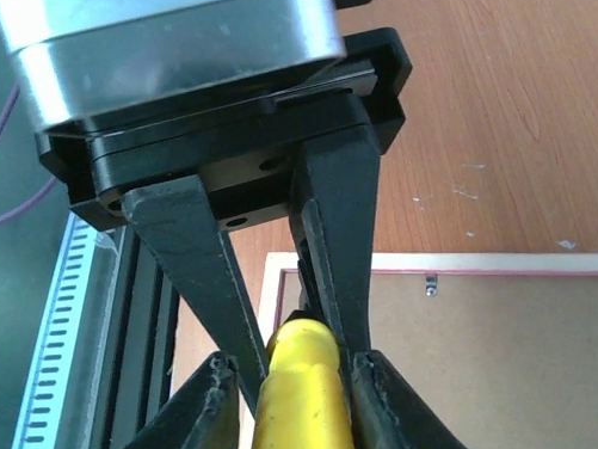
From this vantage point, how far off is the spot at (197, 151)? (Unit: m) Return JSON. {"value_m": 0.113}
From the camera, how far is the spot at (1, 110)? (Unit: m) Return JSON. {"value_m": 0.586}
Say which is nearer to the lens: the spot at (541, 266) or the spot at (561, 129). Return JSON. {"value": "spot at (541, 266)"}
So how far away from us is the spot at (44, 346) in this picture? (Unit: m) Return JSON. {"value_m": 0.420}
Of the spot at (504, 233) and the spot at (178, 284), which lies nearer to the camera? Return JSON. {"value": "spot at (178, 284)"}
